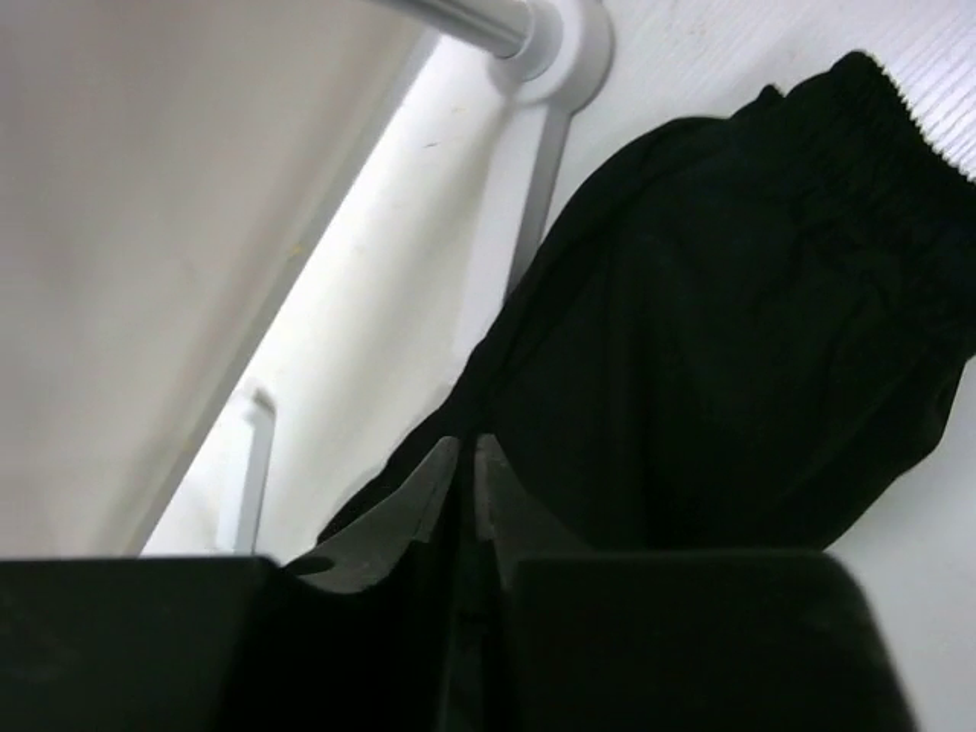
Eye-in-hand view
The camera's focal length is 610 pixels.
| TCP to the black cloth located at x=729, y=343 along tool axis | 3.7 inches |
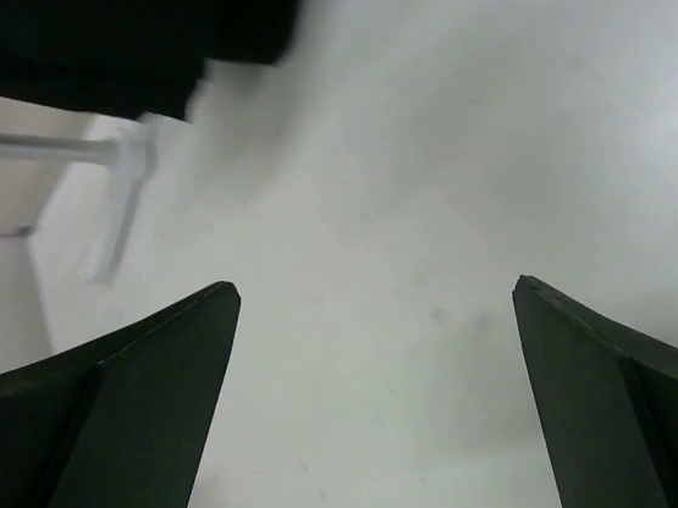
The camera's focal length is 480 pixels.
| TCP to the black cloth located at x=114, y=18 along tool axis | 7.6 inches |
